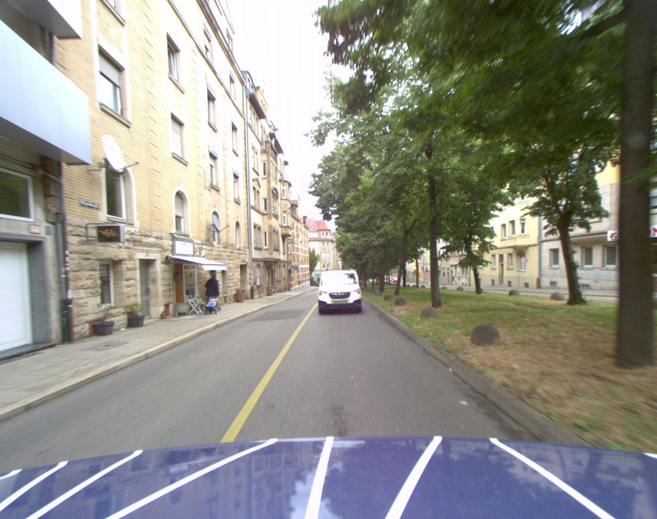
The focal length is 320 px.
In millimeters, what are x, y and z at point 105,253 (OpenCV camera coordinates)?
(-6448, -174, 9295)

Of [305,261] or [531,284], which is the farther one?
[305,261]

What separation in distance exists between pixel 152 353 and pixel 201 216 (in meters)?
10.3

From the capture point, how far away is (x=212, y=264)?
1478cm

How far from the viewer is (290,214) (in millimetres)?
40008

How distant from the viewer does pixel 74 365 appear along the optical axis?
20.6 ft

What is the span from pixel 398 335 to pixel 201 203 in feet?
40.2

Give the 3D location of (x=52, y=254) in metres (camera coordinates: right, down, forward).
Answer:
(-6.51, -0.10, 7.57)

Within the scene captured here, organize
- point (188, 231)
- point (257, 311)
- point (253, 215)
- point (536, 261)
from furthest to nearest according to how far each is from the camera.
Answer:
point (536, 261) > point (253, 215) > point (257, 311) > point (188, 231)

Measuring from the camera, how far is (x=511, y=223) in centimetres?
3259

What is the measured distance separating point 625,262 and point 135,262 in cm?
1210

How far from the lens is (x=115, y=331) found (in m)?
9.47

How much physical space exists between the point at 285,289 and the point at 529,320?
3065 centimetres

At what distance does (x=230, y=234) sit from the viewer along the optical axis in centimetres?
2030

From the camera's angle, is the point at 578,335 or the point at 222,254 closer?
the point at 578,335

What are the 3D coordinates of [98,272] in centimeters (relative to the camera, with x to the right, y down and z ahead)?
(-671, 40, 930)

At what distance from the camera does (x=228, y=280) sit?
19.5 metres

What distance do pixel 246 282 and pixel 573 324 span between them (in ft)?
67.4

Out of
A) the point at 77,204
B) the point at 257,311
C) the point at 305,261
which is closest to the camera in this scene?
the point at 77,204

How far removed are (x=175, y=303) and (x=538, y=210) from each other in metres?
15.0

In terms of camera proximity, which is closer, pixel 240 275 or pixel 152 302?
pixel 152 302

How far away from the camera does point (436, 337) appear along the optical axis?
701 centimetres

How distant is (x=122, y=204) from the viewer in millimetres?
10598
